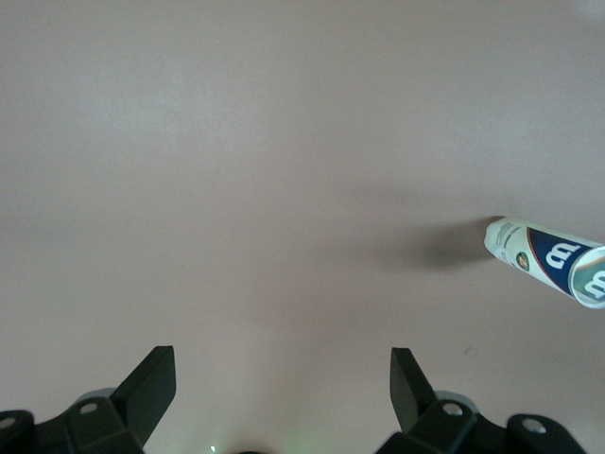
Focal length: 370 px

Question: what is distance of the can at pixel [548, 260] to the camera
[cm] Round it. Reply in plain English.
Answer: From the lens, the can at pixel [548, 260] is about 47 cm away.

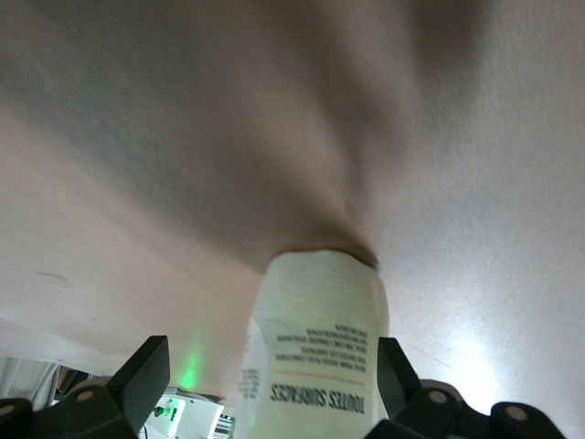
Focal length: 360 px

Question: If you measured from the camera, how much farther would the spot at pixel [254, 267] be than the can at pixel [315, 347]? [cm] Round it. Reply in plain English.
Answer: The spot at pixel [254, 267] is farther from the camera than the can at pixel [315, 347] by 6 cm.

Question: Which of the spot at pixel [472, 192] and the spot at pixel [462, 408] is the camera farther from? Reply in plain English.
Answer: From the camera's viewpoint, the farther of the spot at pixel [472, 192] and the spot at pixel [462, 408] is the spot at pixel [472, 192].

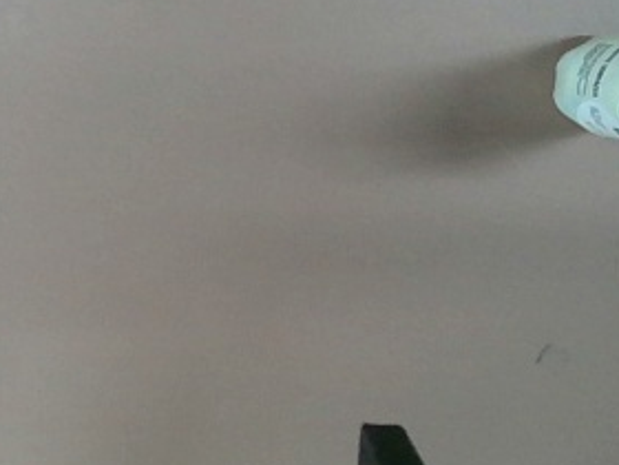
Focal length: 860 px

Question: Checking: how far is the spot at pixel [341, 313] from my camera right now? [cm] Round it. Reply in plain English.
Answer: The camera is separated from the spot at pixel [341, 313] by 71 cm.

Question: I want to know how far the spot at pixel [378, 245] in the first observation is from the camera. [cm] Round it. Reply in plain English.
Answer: Measured from the camera, the spot at pixel [378, 245] in the first observation is 63 cm away.

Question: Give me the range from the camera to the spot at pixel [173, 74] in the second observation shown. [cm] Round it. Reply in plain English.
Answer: As far as I can tell, the spot at pixel [173, 74] in the second observation shown is 11 cm from the camera.

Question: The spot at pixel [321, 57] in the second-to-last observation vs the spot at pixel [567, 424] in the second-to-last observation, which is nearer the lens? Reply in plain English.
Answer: Of the spot at pixel [321, 57] in the second-to-last observation and the spot at pixel [567, 424] in the second-to-last observation, the camera is closer to the spot at pixel [321, 57] in the second-to-last observation.

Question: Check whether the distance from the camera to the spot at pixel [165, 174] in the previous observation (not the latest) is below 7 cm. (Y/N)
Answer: N

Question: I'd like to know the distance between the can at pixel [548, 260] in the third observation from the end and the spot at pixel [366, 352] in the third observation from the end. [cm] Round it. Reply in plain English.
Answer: distance from the can at pixel [548, 260] in the third observation from the end to the spot at pixel [366, 352] in the third observation from the end is roughly 34 cm

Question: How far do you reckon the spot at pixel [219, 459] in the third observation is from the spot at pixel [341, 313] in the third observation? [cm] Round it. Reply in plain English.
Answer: The spot at pixel [219, 459] in the third observation and the spot at pixel [341, 313] in the third observation are 16 cm apart.

